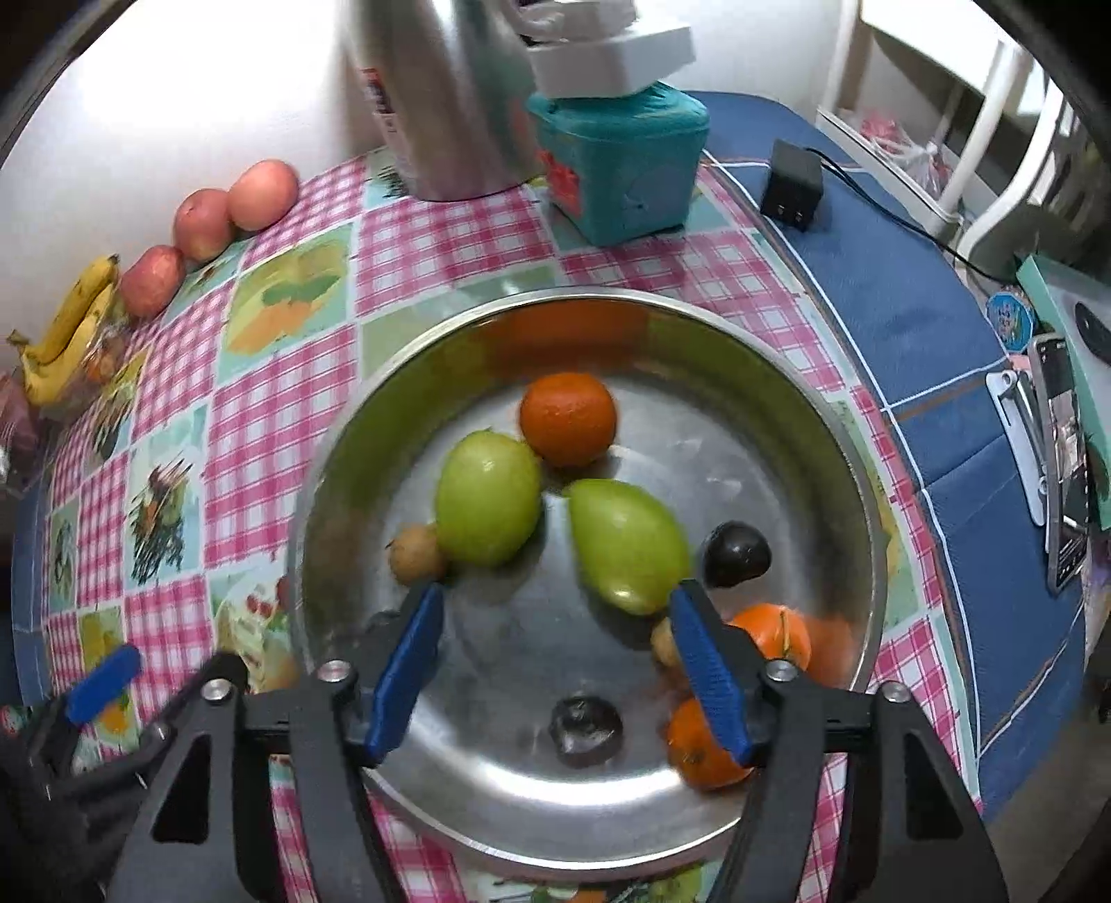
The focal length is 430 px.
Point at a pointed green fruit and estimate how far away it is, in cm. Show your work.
Pixel: (625, 542)
Opposite edges: (620, 481), (641, 615)
Apparent size = sqrt((641 - 620)^2 + (615 - 481)^2) = 136 px
Actual size ≈ 4.7 cm
Distance from the camera = focal length * actual size / apparent size = 430 * 4.7 / 136 = 14.9 cm
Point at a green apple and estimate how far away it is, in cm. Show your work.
Pixel: (487, 497)
Opposite edges: (488, 429), (488, 567)
Apparent size = 567 - 429 = 138 px
Actual size ≈ 4.9 cm
Distance from the camera = focal length * actual size / apparent size = 430 * 4.9 / 138 = 15.3 cm
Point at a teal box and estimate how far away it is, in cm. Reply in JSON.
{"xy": [619, 160], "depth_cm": 16.3}
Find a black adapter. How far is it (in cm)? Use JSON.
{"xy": [792, 185], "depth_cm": 19.2}
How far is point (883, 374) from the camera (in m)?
0.18
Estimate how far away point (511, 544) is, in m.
0.15
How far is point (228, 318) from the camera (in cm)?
24.3
